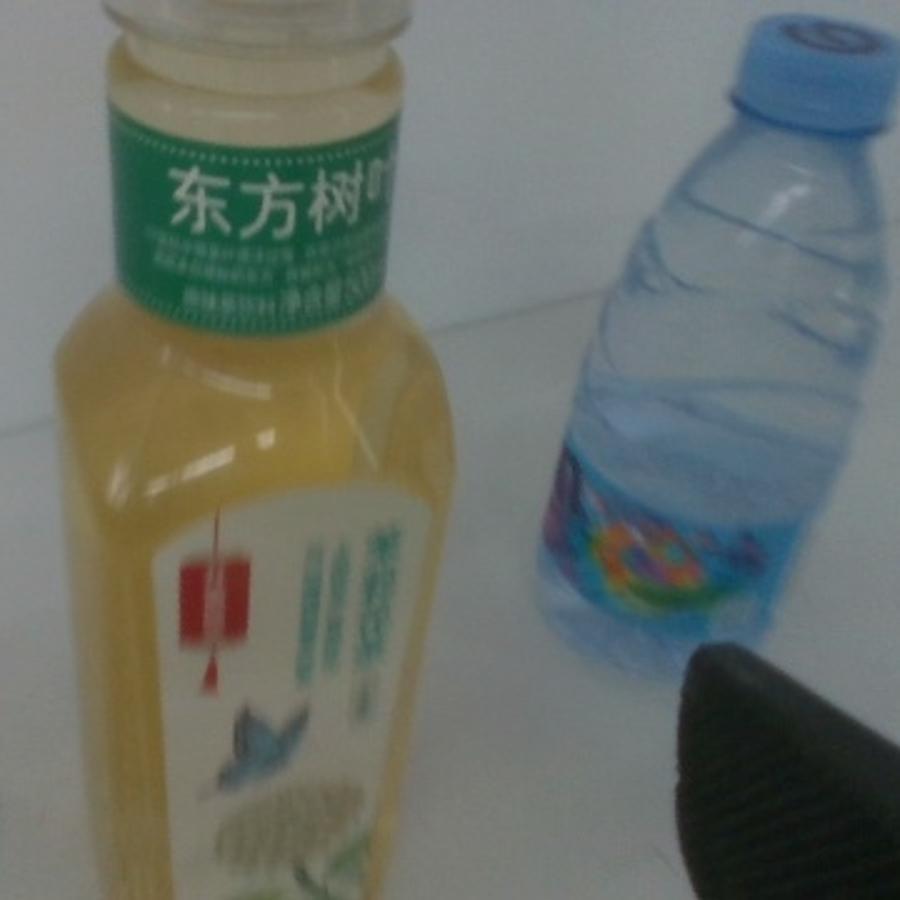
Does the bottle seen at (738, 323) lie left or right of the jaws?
right
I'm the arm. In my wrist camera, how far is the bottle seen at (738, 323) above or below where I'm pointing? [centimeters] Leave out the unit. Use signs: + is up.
1.2
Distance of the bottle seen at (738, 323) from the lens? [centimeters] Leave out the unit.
23.6
